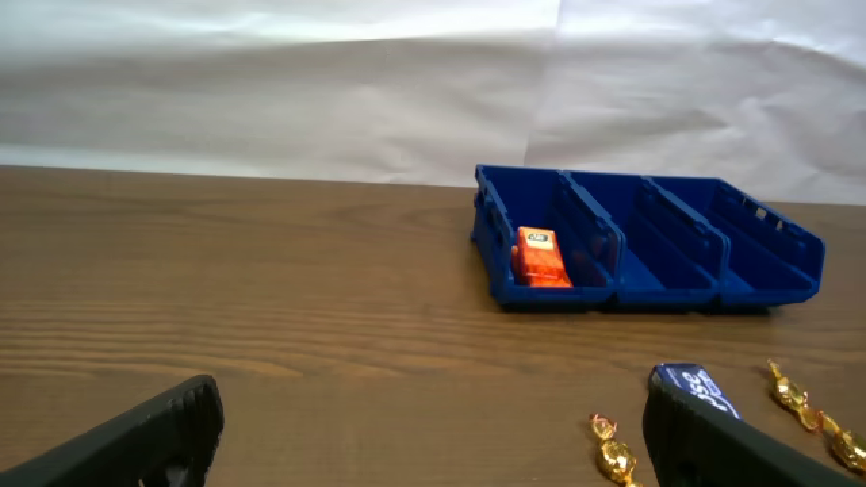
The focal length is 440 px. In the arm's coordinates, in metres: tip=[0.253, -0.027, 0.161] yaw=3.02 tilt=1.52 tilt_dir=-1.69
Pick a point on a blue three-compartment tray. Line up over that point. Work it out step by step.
Blue three-compartment tray: at (674, 244)
Going straight down, the gripper lands: below the picture
Gap right in the picture ≈ 0.243 m
Gap up in the picture ≈ 0.332 m
Picture right, in the arm's axes = (cos(yaw), sin(yaw)) = (cos(3.02), sin(3.02)) = (-0.993, 0.121)
Picture up, in the arm's axes = (-sin(yaw), cos(yaw)) = (-0.121, -0.993)
Move = gap right × picture right + gap up × picture up = 0.243 × (-0.993, 0.121) + 0.332 × (-0.121, -0.993) = (-0.281, -0.300) m
Target = tip + move = (0.253, -0.027) + (-0.281, -0.300) = (-0.028, -0.327) m
Distance to move = √((-0.281)² + (-0.300)²) = 0.411 m
Lined up already (within 0.02 m)? 0.411 ≥ 0.02, so no
